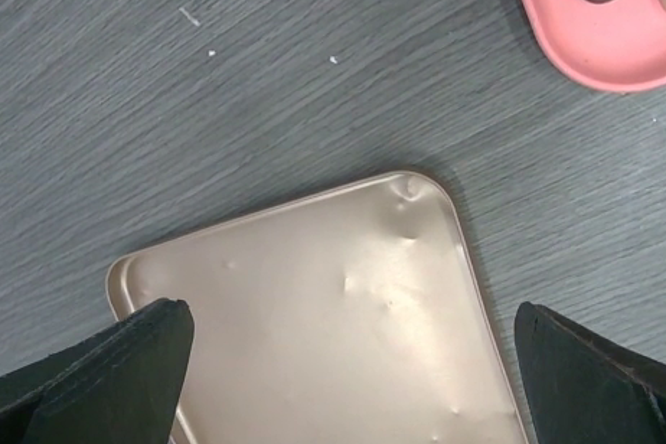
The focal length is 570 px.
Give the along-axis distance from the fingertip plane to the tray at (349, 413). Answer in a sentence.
Counting only the direction the gripper points, the tray at (349, 413) is ahead of the jaw tips by 1.5 in.
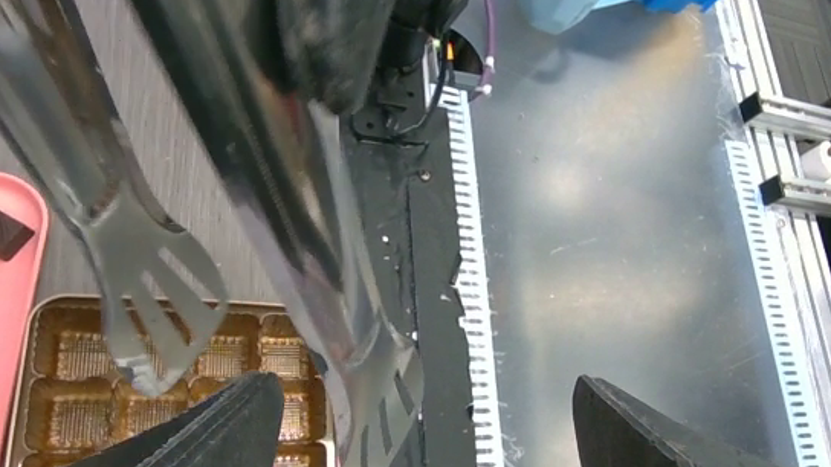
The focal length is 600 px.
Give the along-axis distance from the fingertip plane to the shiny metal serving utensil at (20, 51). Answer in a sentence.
Counting only the direction the gripper points, the shiny metal serving utensil at (20, 51) is ahead of the jaw tips by 0.5 in.
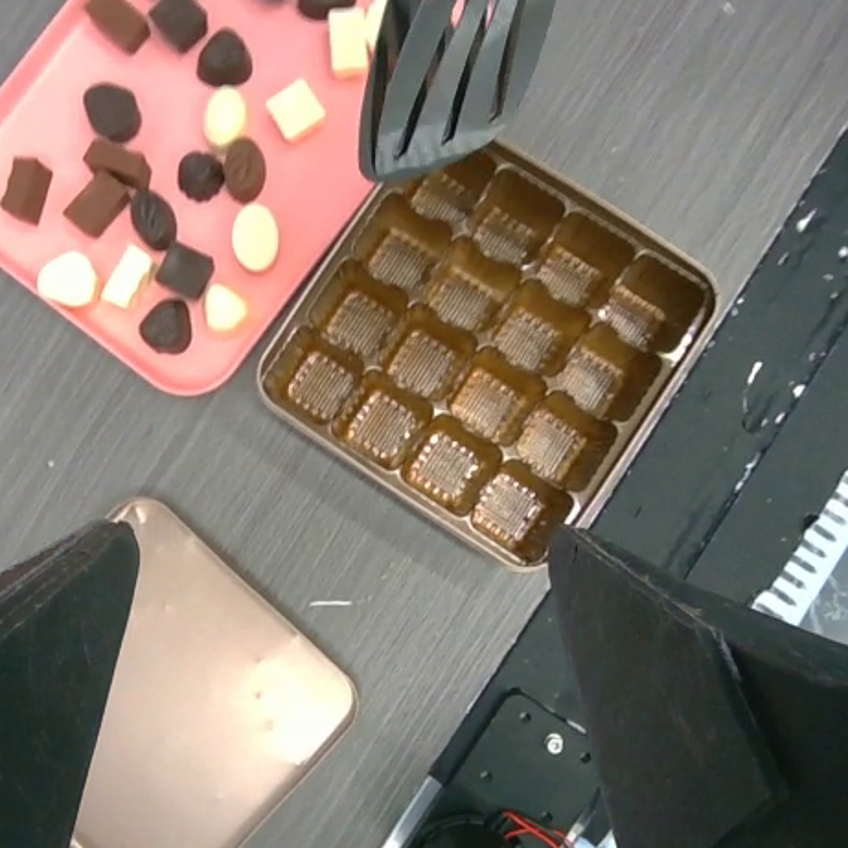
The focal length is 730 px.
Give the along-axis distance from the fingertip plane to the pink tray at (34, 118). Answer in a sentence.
Counting only the direction the gripper points, the pink tray at (34, 118) is ahead of the jaw tips by 13.9 in.
